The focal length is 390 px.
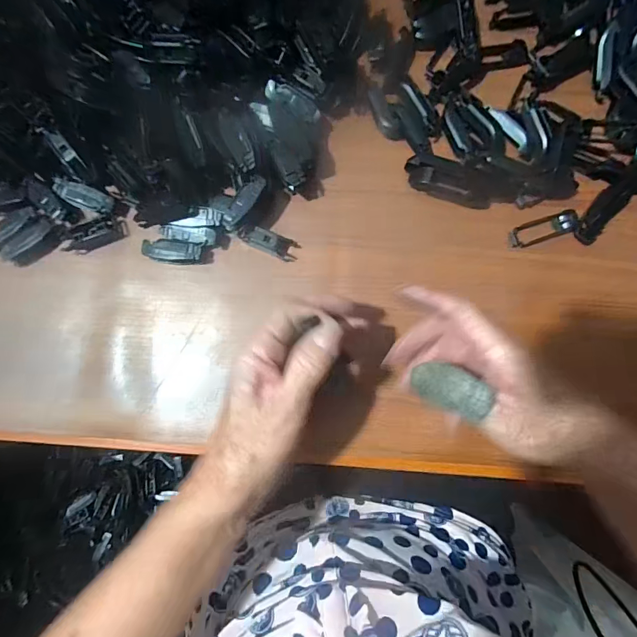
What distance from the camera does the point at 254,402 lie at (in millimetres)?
214

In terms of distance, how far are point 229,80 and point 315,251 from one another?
150mm

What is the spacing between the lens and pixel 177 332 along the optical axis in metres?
0.33

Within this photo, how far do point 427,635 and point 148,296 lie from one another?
33.1cm

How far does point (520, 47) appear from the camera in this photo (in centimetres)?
34.5

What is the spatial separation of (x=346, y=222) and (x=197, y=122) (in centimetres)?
14.0

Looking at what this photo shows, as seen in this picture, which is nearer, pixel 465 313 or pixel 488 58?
pixel 465 313

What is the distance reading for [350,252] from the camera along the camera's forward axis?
336mm

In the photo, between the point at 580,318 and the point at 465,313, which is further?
the point at 580,318

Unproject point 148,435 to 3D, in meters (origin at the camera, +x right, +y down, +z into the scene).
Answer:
(-0.136, 0.094, 0.312)

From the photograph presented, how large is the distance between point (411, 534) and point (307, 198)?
0.33 metres

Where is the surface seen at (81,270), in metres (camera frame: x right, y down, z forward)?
(-0.208, -0.042, 0.342)

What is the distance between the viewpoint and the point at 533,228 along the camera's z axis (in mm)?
333

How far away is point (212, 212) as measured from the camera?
317mm

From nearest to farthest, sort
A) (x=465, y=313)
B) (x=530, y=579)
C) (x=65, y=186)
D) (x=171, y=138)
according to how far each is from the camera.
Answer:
(x=465, y=313) → (x=171, y=138) → (x=65, y=186) → (x=530, y=579)

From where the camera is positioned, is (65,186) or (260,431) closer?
(260,431)

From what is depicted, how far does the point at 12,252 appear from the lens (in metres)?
0.33

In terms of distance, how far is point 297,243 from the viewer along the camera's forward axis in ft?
1.11

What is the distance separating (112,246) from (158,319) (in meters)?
0.08

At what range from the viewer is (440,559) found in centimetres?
35.9

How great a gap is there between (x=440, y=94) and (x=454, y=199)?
0.312 ft

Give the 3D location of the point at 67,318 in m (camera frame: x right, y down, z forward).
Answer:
(-0.220, 0.000, 0.341)

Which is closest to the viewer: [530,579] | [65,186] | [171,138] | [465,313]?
[465,313]
